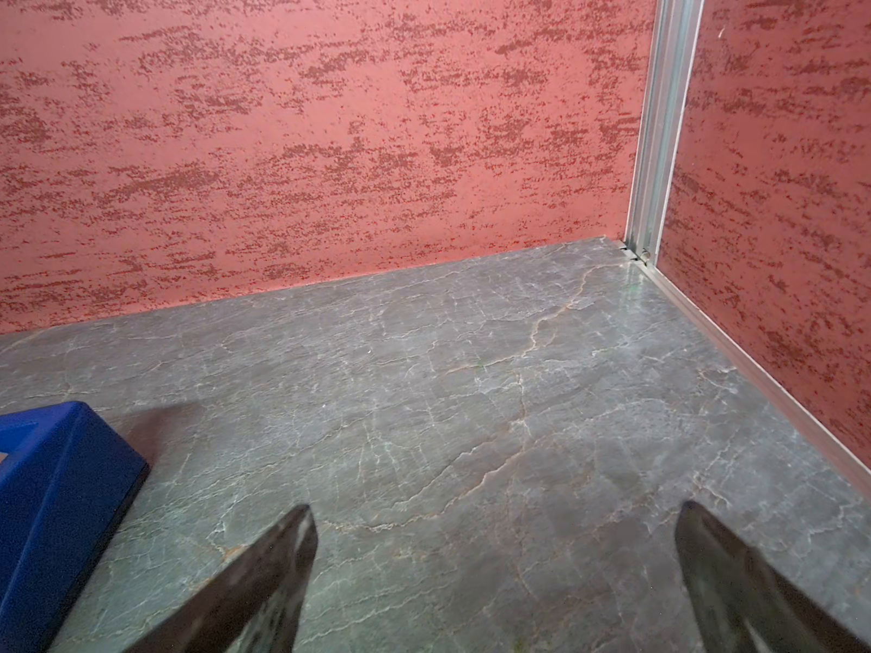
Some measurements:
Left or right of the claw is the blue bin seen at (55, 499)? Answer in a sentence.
With respect to the fingers, the blue bin seen at (55, 499) is located on the left.
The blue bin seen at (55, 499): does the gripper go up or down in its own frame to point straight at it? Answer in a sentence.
In the gripper's own frame, the vertical direction toward the blue bin seen at (55, 499) is down.
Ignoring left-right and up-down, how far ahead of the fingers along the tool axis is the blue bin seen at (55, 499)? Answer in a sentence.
The gripper's remaining advance to be level with the blue bin seen at (55, 499) is 2.8in.
